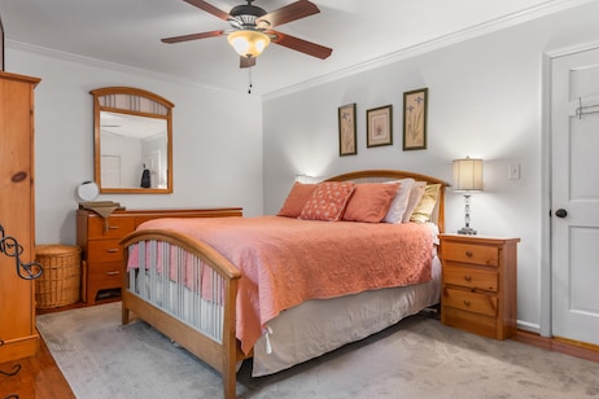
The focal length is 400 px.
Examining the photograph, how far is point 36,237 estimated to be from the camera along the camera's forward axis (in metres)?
4.03

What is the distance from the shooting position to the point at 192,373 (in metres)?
2.35

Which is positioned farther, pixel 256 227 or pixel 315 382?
pixel 256 227

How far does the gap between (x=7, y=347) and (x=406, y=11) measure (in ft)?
11.7

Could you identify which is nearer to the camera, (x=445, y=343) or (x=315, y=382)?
(x=315, y=382)

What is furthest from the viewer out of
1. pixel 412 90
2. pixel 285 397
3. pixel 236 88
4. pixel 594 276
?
pixel 236 88

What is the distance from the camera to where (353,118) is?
443cm

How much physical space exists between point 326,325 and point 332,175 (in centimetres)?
251

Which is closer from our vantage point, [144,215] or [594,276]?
[594,276]

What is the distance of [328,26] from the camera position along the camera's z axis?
3330 millimetres

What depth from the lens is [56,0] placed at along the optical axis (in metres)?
2.91

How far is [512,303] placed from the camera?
296 centimetres

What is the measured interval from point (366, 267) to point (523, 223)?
141 cm

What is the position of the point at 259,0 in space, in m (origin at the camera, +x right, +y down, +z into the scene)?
(-0.28, -1.44, 2.83)

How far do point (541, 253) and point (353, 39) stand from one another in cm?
239

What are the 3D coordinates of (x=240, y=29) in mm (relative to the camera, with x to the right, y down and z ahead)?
(-402, -1173, 2703)

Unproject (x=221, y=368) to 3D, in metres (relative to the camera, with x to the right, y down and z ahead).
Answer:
(-0.39, 0.86, 2.08)

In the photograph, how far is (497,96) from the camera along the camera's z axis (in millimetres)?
3209

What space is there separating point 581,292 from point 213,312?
2527 millimetres

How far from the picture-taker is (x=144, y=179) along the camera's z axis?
465 centimetres

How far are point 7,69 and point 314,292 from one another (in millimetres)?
3664

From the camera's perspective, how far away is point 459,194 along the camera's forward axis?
3.49 m

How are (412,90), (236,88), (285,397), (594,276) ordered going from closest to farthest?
(285,397) < (594,276) < (412,90) < (236,88)
